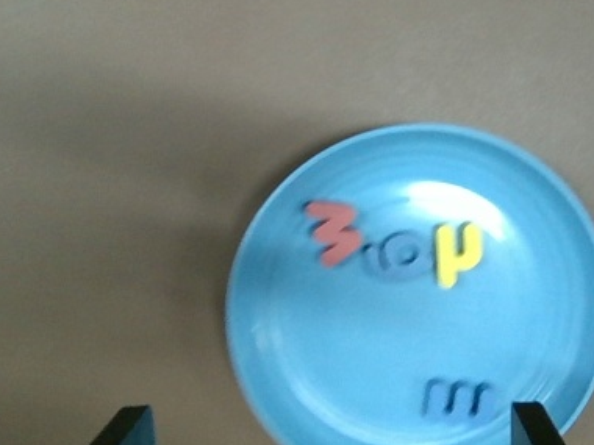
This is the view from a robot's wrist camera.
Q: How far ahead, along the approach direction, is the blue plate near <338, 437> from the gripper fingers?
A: approx. 150 millimetres
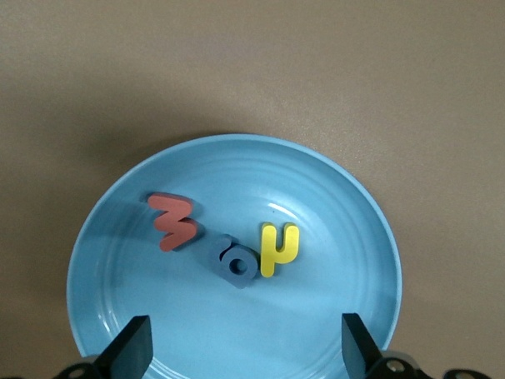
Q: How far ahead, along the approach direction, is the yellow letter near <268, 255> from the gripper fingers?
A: approx. 37 millimetres
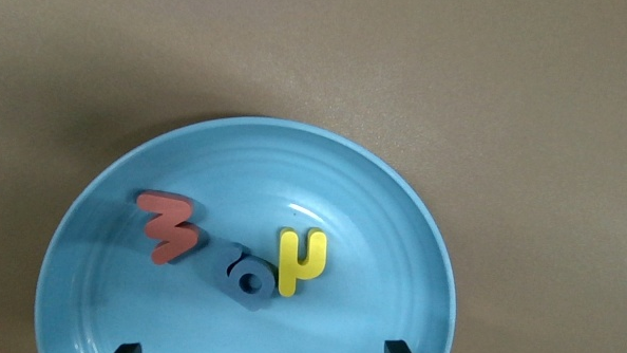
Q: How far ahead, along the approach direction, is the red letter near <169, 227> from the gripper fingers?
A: approx. 34 millimetres
